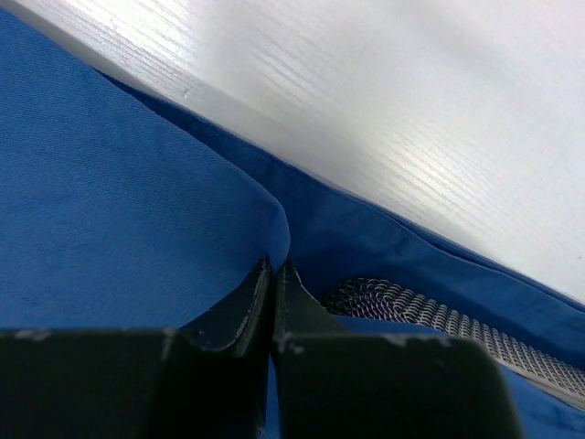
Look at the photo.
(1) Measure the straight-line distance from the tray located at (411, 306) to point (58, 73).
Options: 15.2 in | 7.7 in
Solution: 7.7 in
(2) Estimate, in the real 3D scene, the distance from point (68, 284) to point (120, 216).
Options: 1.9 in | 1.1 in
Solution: 1.9 in
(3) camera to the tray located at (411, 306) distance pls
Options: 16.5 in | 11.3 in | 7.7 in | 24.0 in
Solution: 7.7 in
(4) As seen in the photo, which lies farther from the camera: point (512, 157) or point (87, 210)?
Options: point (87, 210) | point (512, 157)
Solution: point (512, 157)
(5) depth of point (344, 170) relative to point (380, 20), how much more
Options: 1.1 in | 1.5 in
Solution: 1.1 in
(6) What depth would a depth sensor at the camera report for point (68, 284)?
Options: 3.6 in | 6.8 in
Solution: 6.8 in
